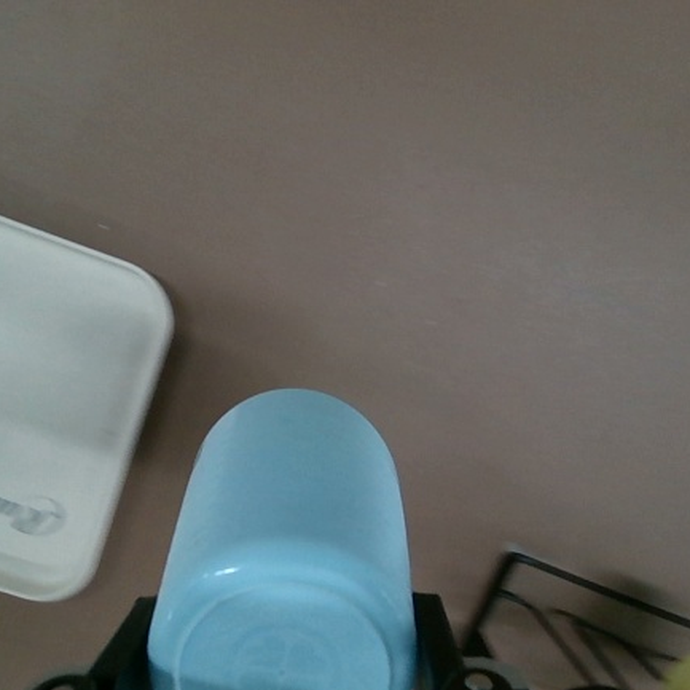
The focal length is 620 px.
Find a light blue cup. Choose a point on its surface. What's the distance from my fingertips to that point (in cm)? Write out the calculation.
Where the fingertips would meet: at (289, 622), depth ≈ 16.4 cm
Light blue cup: at (282, 630), depth ≈ 12.4 cm
Forward = object depth − fingertip depth = 12.4 − 16.4 = -4.0 cm
Right of the fingertips ≈ 0.1 cm
Down from the fingertips ≈ -1.4 cm
Distance = √(forward² + right² + down²) = √((-4.0)² + 0.1² + (-1.4)²) = 4.2 cm
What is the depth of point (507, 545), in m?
0.40
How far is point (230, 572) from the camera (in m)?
0.12
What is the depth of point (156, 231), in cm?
35.4
